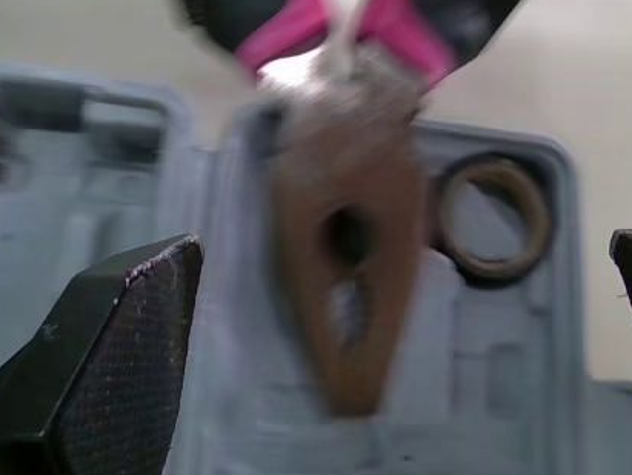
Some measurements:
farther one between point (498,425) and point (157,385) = point (498,425)
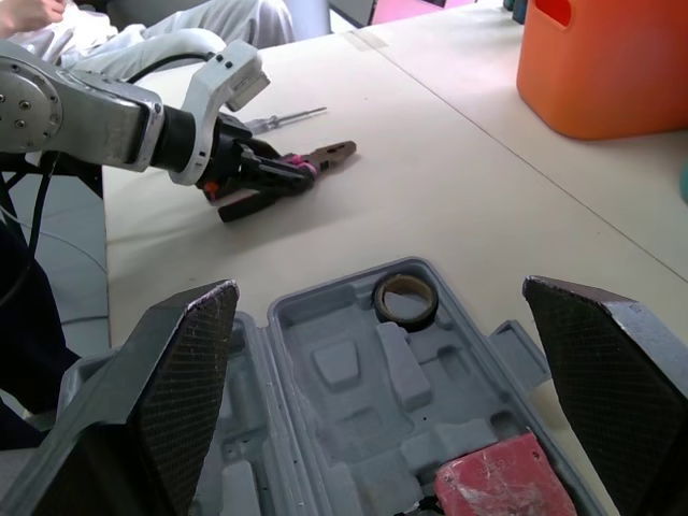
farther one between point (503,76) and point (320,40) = point (320,40)
